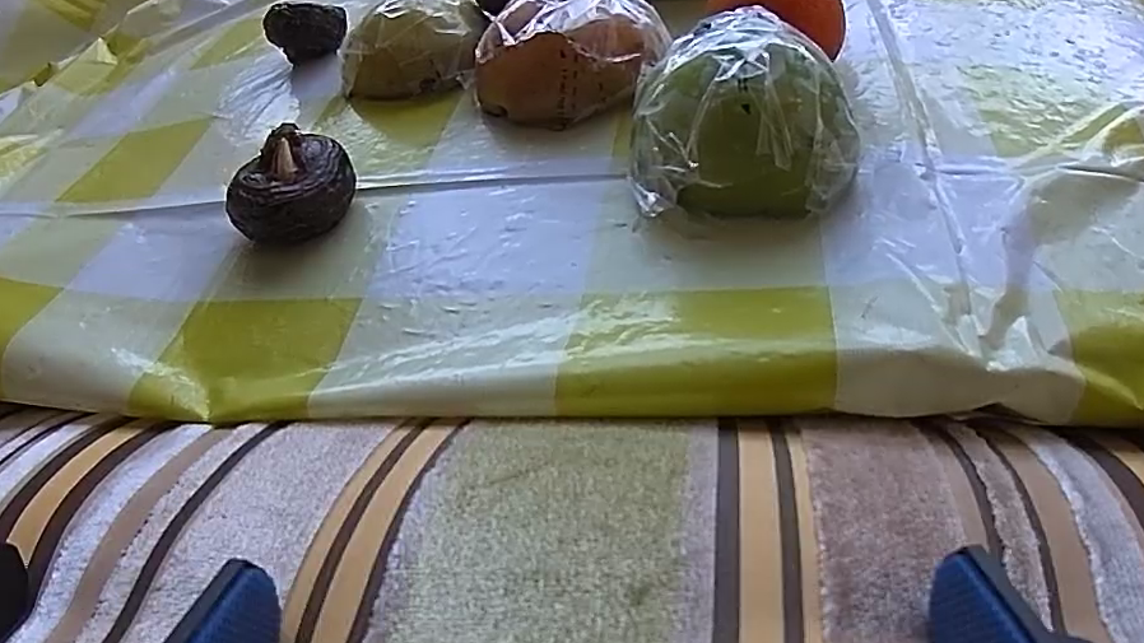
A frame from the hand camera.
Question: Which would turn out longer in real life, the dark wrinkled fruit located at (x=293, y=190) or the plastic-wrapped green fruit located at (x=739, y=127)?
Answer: the plastic-wrapped green fruit

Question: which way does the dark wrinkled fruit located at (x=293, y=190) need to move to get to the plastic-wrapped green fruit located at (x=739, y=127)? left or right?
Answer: right

